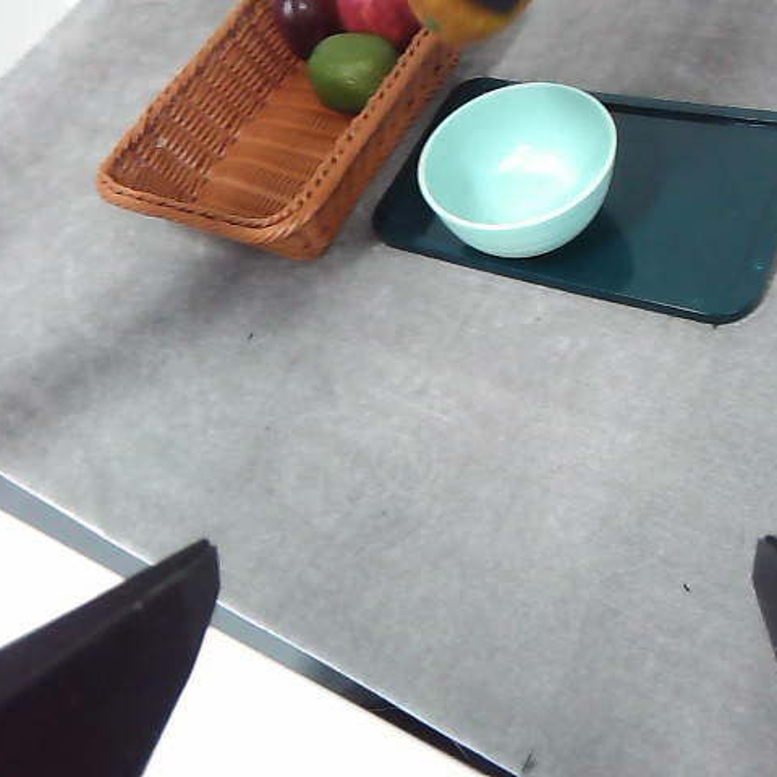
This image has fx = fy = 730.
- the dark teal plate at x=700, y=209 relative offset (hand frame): 13.3 cm to the right, 1.0 cm up and 35.8 cm forward.
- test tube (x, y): Test tube not visible.
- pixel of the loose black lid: No loose black lid in this image.
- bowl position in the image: x=518, y=167
